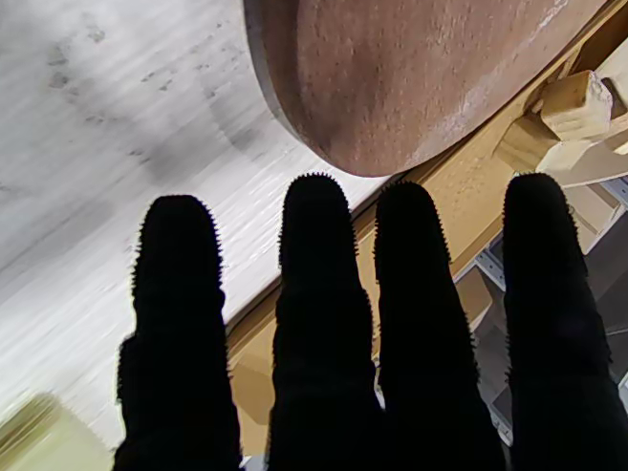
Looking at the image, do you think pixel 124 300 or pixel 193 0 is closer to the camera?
pixel 193 0

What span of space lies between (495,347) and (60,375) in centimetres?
50.3

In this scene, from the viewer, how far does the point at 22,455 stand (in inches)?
6.36

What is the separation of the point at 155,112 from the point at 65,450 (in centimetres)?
12.1

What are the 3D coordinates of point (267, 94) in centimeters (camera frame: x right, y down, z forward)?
(-1.2, -3.6, 13.1)

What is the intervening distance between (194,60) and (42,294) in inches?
2.67

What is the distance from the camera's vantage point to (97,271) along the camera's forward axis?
139 millimetres

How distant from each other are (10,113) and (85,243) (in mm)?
42

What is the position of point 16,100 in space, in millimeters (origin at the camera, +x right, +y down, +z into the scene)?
(-52, -24, 92)

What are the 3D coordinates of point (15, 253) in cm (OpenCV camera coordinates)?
(-6.4, 0.3, 11.6)

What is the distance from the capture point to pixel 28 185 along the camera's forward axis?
0.349 ft

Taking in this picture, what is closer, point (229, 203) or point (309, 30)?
point (309, 30)

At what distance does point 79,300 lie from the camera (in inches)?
5.58

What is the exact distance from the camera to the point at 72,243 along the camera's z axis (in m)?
0.13

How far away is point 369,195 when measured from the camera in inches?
8.92

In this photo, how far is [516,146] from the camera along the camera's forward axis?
29.3 cm

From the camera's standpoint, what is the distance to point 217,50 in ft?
0.37

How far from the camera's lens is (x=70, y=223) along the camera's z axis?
0.12m

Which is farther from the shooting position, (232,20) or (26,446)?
(26,446)

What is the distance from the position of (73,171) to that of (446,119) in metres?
0.14

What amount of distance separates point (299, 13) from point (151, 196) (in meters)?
0.06
